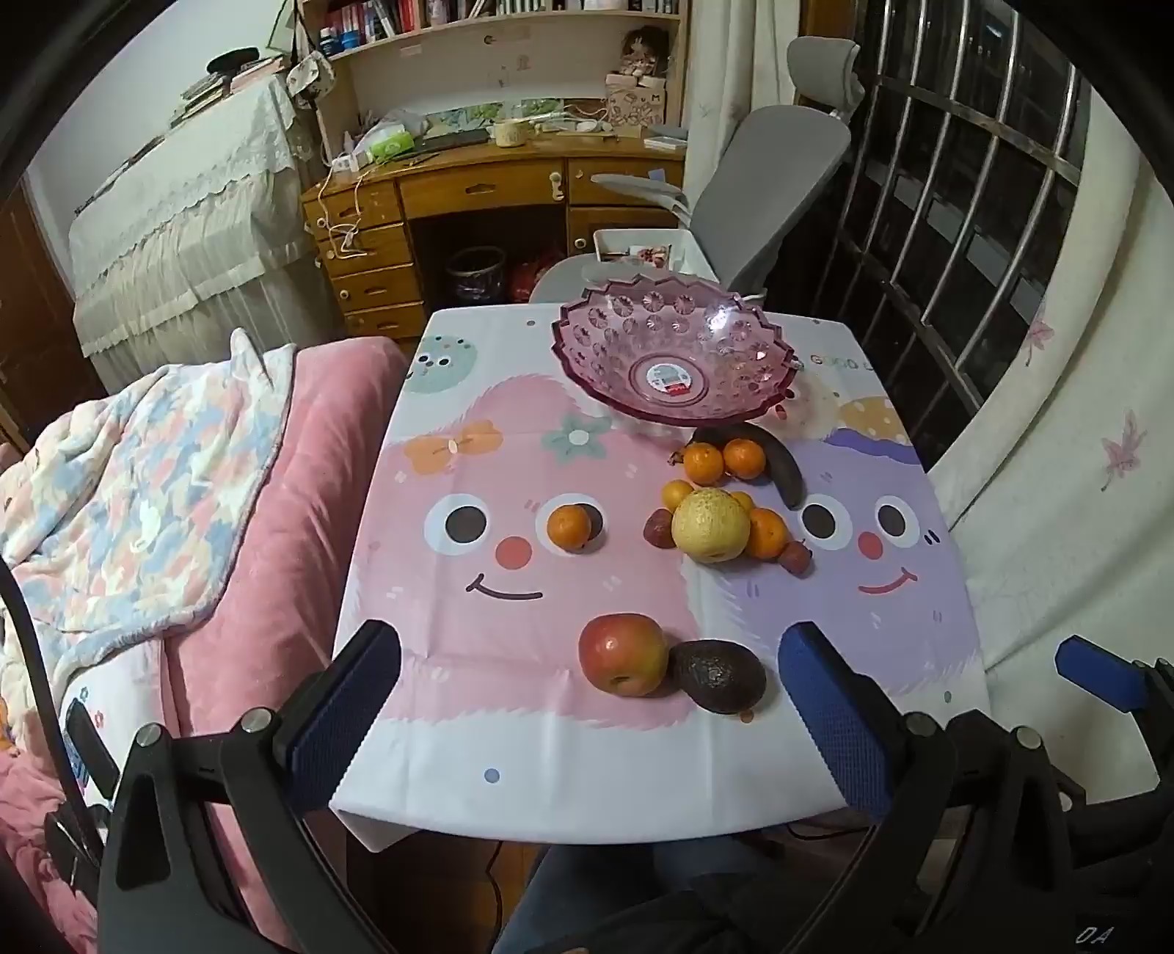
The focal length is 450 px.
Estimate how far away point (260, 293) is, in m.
1.13
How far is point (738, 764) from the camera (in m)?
0.31
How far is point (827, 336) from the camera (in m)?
0.60
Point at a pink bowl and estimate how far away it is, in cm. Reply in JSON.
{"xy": [679, 352], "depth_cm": 56.4}
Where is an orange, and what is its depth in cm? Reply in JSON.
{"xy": [768, 531], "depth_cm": 38.4}
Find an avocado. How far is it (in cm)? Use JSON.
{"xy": [723, 677], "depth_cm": 30.8}
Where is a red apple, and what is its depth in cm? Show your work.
Location: (621, 647)
Edges: (579, 654), (668, 654)
Apparent span = 668 - 579 = 89 px
Real span ≈ 6.6 cm
Depth = focal length * real span / apparent span = 450 * 6.6 / 89 = 33.4 cm
